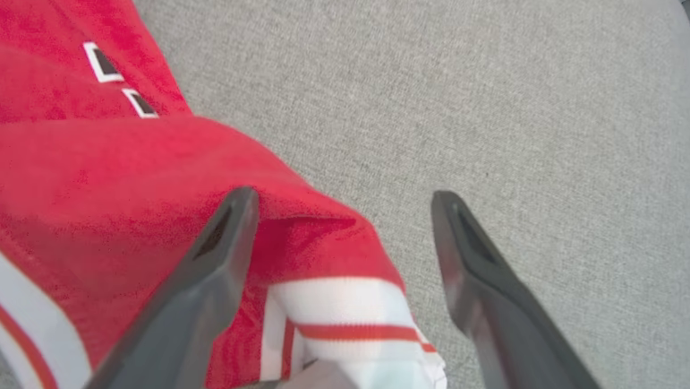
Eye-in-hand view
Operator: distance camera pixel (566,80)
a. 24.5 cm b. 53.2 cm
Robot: a
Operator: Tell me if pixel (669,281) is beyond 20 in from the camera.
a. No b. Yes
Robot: a
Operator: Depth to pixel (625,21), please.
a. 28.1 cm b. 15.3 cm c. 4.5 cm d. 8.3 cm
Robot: a
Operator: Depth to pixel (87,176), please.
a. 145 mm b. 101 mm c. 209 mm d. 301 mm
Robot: b
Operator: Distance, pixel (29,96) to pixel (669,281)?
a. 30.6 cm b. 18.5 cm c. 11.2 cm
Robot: a
